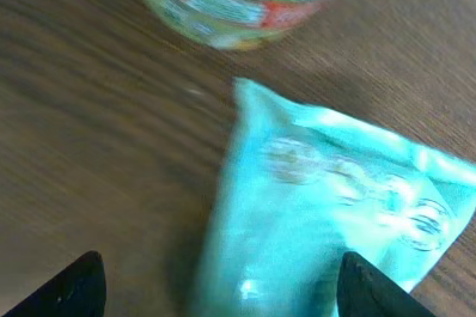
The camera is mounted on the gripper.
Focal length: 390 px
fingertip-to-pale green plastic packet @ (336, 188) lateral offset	37mm right
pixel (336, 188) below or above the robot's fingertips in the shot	above
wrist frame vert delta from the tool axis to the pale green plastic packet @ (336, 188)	6mm up
